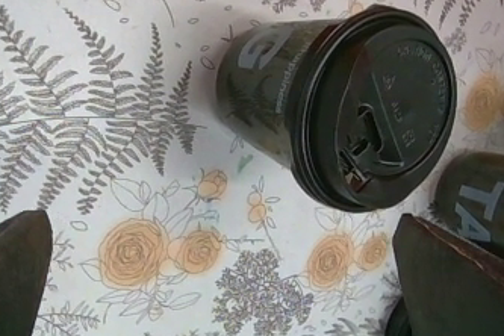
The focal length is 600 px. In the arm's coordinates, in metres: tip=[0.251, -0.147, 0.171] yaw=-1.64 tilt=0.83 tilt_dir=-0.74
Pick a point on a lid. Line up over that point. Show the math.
Lid: at (383, 106)
Going straight down, the gripper lands at: (38, 124)
Gap right in the image ≈ 0.113 m
Gap up in the image ≈ 0.013 m
Image right, in the arm's axes = (cos(yaw), sin(yaw)) = (cos(-1.64), sin(-1.64)) = (-0.069, -0.998)
Image up, in the arm's axes = (-sin(yaw), cos(yaw)) = (0.998, -0.069)
Move = gap right · image right + gap up · image up = 0.113 · (-0.069, -0.998) + 0.013 · (0.998, -0.069) = (0.005, -0.114) m
Target = tip + move = (0.251, -0.147) + (0.005, -0.114) = (0.256, -0.261) m
Length of the move = √(0.005² + (-0.114)²) = 0.114 m
Lined up before the move (within 0.02 m)? 0.114 ≥ 0.02, so no
